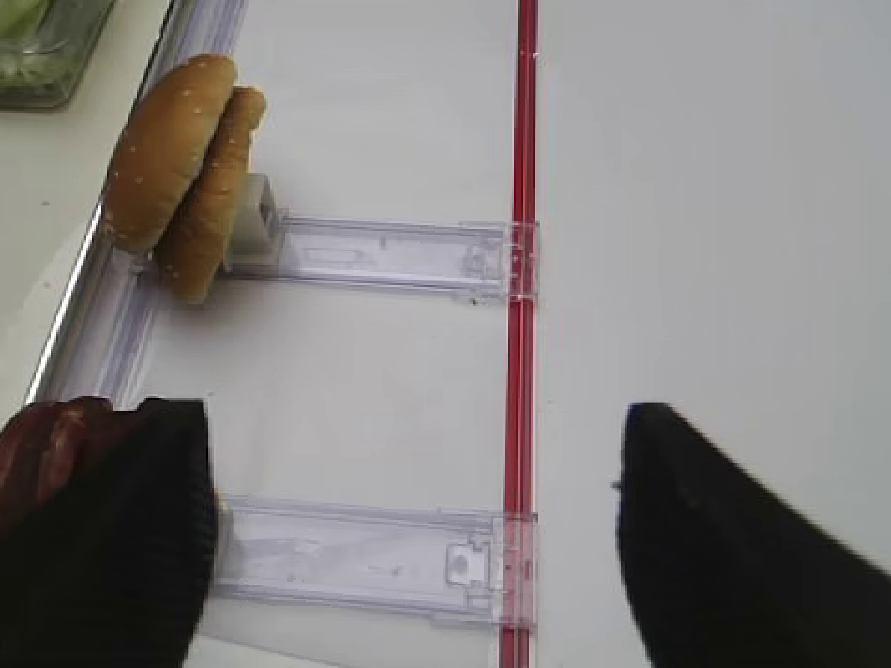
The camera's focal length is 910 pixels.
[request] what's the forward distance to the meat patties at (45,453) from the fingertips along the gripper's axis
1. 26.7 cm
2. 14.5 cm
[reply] 2.
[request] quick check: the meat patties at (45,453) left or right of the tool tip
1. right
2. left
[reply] 2.
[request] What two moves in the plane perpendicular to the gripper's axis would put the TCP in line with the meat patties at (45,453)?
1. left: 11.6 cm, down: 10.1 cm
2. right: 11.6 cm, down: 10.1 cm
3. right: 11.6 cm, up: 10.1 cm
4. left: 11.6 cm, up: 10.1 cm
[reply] 1.
